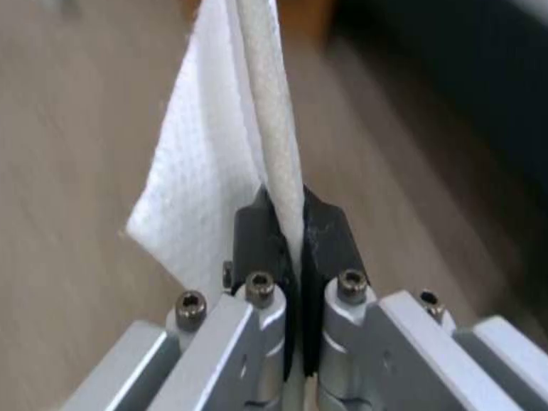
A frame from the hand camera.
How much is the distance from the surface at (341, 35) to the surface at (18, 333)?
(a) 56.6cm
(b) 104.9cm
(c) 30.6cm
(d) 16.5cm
b

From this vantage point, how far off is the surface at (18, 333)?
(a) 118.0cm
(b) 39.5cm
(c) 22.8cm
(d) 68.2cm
b

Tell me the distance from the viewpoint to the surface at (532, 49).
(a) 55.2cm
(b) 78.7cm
a

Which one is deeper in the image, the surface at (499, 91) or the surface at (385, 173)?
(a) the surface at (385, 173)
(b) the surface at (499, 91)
a

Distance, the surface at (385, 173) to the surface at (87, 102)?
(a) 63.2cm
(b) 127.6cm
a

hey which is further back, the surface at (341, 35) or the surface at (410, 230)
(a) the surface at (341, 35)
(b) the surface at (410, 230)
a

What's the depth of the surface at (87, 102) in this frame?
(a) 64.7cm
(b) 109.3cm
a

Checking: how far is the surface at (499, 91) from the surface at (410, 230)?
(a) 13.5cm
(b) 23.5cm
b

